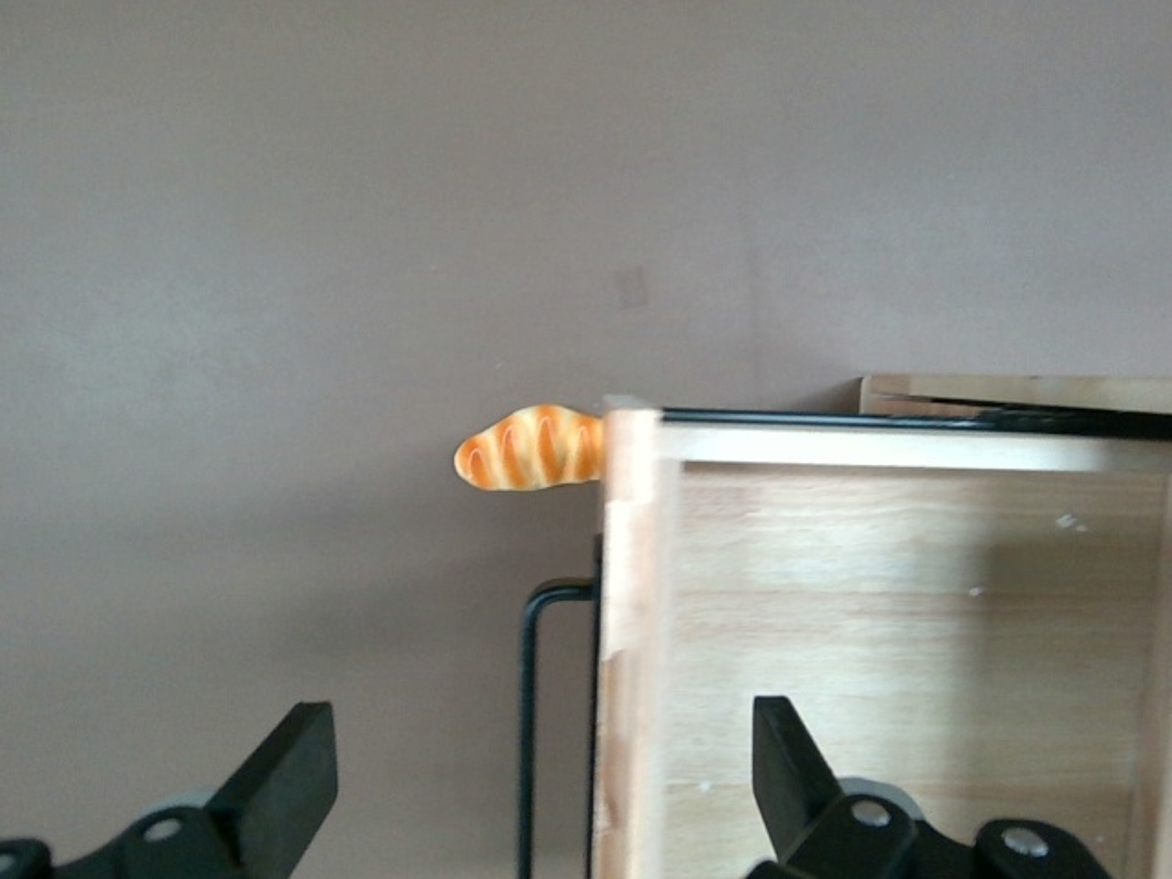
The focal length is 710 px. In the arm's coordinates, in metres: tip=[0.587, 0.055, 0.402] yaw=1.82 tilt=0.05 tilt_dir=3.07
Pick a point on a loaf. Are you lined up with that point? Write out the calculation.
Loaf: at (528, 447)
Where the gripper would land: (564, 463)
Gap right in the image ≈ -0.027 m
Gap up in the image ≈ 0.012 m
Image right, in the arm's axes = (cos(yaw), sin(yaw)) = (cos(1.82), sin(1.82)) = (-0.247, 0.969)
Image up, in the arm's axes = (-sin(yaw), cos(yaw)) = (-0.969, -0.247)
Move = gap right × image right + gap up × image up = -0.027 × (-0.247, 0.969) + 0.012 × (-0.969, -0.247) = (-0.005, -0.029) m
Goal = tip + move = (0.587, 0.055) + (-0.005, -0.029) = (0.582, 0.026) m
Distance to move = √((-0.005)² + (-0.029)²) = 0.029 m
Lined up (within 0.02 m)? 0.029 ≥ 0.02, so no
